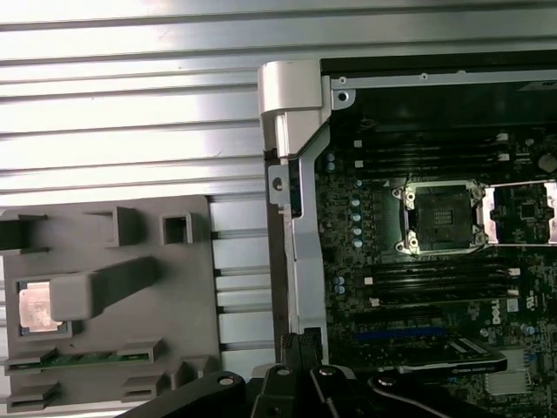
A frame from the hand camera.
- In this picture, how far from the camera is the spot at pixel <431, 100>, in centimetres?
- approx. 24.6 cm
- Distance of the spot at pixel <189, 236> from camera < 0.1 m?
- no
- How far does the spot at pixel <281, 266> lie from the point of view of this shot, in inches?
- approx. 13.9 in
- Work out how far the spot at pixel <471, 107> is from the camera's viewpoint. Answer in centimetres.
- approx. 27.4 cm
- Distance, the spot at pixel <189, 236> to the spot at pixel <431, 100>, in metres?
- approx. 0.234 m
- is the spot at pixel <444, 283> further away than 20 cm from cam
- yes
